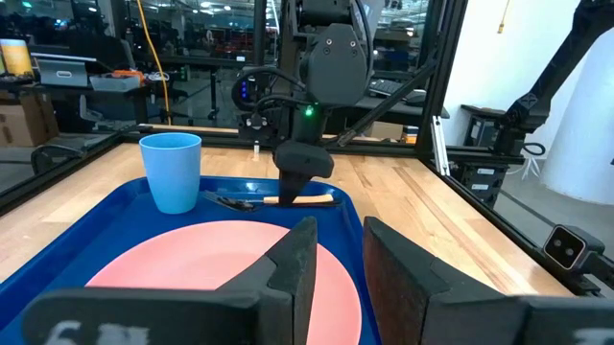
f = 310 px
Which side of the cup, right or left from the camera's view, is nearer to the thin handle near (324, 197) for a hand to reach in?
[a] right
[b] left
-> [a] right
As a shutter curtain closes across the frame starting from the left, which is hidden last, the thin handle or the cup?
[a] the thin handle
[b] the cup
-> [a] the thin handle
